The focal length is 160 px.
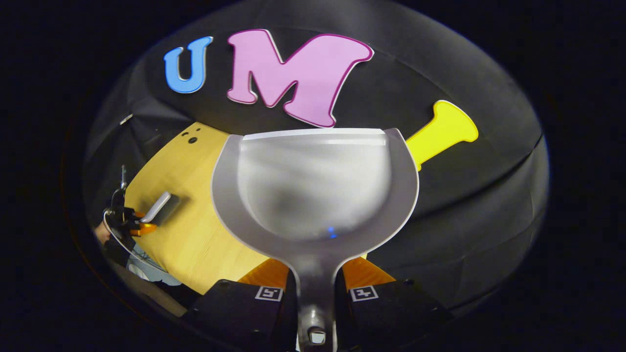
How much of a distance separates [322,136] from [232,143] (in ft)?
0.355

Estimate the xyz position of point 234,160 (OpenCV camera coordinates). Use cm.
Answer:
(-9.3, -2.6, 16.7)

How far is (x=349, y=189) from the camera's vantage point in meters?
0.167

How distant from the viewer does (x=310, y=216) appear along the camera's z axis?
15.8 cm

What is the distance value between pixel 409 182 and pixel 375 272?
105 millimetres

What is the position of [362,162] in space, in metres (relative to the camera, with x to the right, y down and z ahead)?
(0.055, -0.023, 0.173)

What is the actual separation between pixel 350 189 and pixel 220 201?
5.34 inches

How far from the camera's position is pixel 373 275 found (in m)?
0.085

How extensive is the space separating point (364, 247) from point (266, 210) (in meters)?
0.106

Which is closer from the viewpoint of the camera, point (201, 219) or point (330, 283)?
point (330, 283)

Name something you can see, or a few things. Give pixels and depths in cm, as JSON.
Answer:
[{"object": "dustpan", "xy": [313, 190], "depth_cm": 16.7}]

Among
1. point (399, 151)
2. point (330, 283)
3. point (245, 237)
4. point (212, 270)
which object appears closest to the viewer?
point (330, 283)

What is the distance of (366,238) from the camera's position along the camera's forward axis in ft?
0.425

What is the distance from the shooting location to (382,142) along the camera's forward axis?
175 mm

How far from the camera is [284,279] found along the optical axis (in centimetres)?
8.5

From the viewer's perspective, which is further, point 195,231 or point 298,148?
point 195,231

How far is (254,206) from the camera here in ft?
0.518

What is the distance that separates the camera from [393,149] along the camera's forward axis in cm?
16.9
